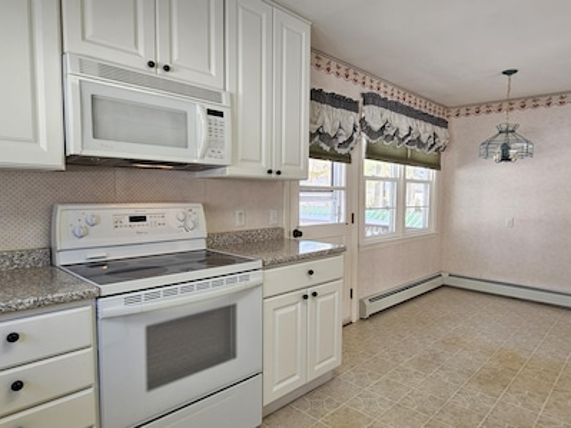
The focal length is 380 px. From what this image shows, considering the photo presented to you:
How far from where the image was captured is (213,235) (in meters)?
2.43

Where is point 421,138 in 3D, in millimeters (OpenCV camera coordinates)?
(1521, -841, 4050)

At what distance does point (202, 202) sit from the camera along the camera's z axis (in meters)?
2.38

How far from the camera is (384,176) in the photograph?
12.9 ft

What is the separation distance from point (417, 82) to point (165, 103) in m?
2.69

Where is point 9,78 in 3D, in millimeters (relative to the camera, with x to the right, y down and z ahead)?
(-996, -497, 1504)

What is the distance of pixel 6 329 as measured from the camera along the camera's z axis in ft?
4.28

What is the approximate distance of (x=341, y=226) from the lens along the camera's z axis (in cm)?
334

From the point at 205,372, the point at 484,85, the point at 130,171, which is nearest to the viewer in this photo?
the point at 205,372

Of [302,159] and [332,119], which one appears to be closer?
[302,159]

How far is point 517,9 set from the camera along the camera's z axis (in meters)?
2.08

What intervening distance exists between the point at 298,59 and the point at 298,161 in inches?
24.7

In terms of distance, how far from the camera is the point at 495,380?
2382mm

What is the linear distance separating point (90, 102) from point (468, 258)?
14.3 ft

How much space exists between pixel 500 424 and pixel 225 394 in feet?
4.83

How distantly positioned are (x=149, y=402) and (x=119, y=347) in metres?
0.28

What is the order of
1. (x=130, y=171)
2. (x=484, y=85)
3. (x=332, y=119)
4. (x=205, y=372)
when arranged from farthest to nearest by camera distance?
(x=484, y=85)
(x=332, y=119)
(x=130, y=171)
(x=205, y=372)

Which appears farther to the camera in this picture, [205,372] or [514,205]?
[514,205]

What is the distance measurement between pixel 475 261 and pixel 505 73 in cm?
229

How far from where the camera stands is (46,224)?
1885 mm

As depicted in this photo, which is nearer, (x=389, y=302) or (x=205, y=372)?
(x=205, y=372)

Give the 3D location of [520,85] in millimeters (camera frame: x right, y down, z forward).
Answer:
(2320, -1270, 3492)

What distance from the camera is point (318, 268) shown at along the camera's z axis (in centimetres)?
222
